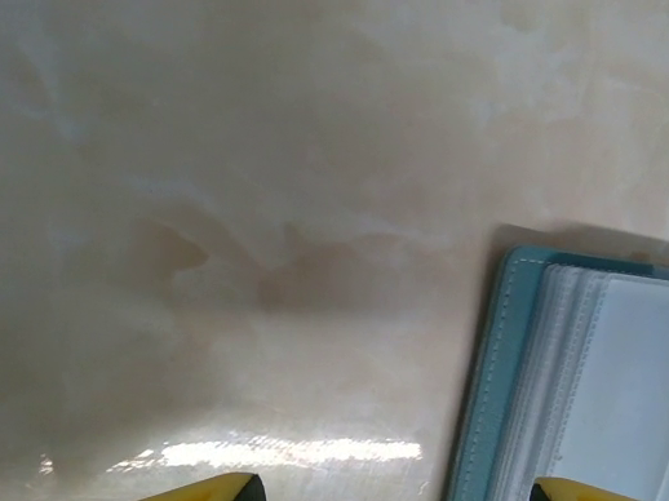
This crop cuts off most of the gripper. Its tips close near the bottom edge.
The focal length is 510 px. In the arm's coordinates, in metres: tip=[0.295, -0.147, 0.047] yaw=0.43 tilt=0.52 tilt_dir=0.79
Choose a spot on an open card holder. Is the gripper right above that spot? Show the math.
Open card holder: pixel (633, 413)
Spot straight below the gripper: (329, 421)
Error right in the picture ~ 0.090 m
Error up in the picture ~ -0.010 m
Picture right, in the arm's axes = (cos(yaw), sin(yaw)) = (cos(0.43), sin(0.43)) = (0.909, 0.417)
Picture up, in the arm's axes = (-sin(yaw), cos(yaw)) = (-0.417, 0.909)
Move = error right * picture right + error up * picture up = 0.090 * (0.909, 0.417) + (-0.010) * (-0.417, 0.909) = (0.086, 0.028) m
Target = tip + move = (0.295, -0.147) + (0.086, 0.028) = (0.381, -0.119) m
Length of the move = sqrt(0.086**2 + 0.028**2) = 0.090 m
Lined up (within 0.02 m)? 0.090 >= 0.02, so no
